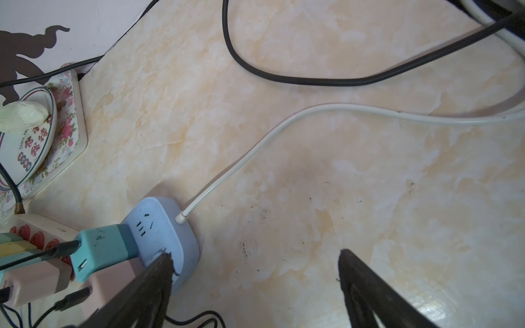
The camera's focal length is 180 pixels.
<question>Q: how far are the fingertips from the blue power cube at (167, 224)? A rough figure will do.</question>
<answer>15 cm.</answer>
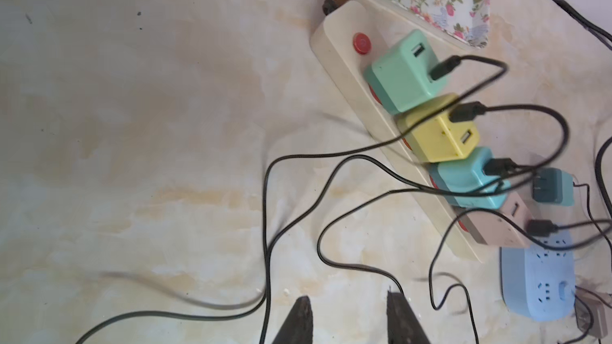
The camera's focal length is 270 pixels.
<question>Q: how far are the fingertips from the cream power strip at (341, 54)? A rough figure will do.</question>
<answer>17 cm.</answer>
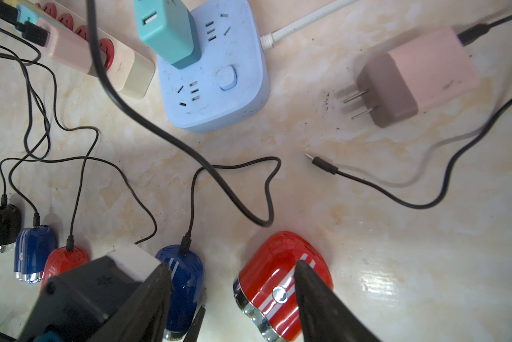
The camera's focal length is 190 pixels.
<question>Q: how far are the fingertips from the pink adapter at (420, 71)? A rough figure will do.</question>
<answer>15 cm.</answer>
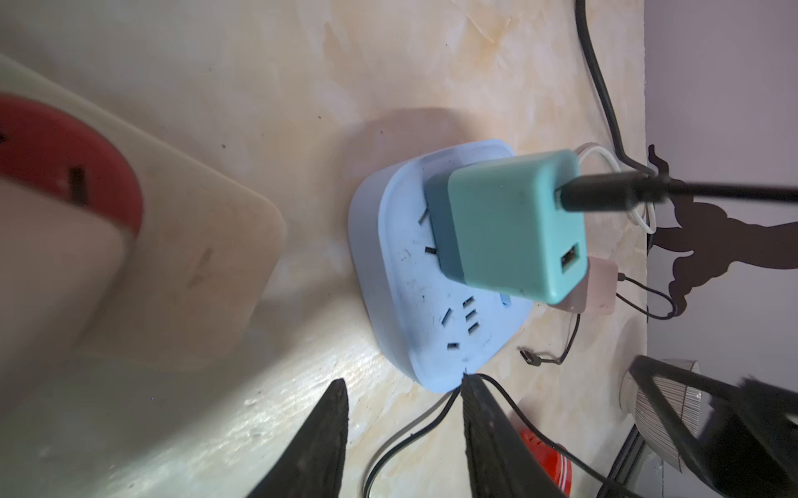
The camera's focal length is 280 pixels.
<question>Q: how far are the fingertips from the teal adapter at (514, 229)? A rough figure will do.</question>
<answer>6 cm.</answer>
